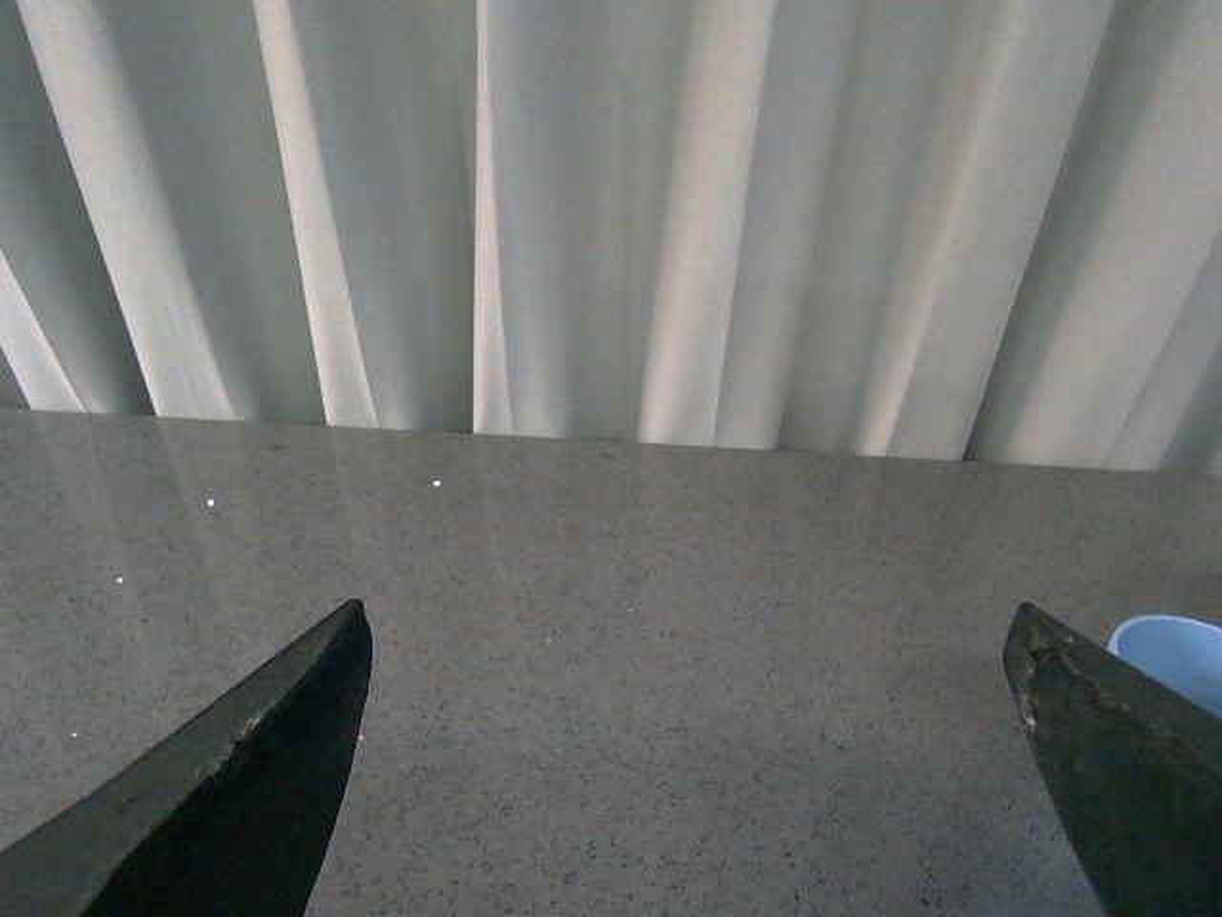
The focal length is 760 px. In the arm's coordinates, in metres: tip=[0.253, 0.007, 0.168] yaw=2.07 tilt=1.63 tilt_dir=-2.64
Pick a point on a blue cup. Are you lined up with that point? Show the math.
Blue cup: pixel (1177, 650)
Going straight down, the gripper lands: below the picture
Gap right in the picture ≈ 0.263 m
Gap up in the picture ≈ 0.197 m
Picture right, in the arm's axes = (cos(yaw), sin(yaw)) = (cos(2.07), sin(2.07)) = (-0.479, 0.878)
Picture up, in the arm's axes = (-sin(yaw), cos(yaw)) = (-0.878, -0.479)
Move = gap right × picture right + gap up × picture up = 0.263 × (-0.479, 0.878) + 0.197 × (-0.878, -0.479) = (-0.299, 0.137) m
Target = tip + move = (0.253, 0.007) + (-0.299, 0.137) = (-0.046, 0.144) m
Distance to move = √((-0.299)² + 0.137²) = 0.329 m
Lined up (within 0.02 m)? 0.329 ≥ 0.02, so no
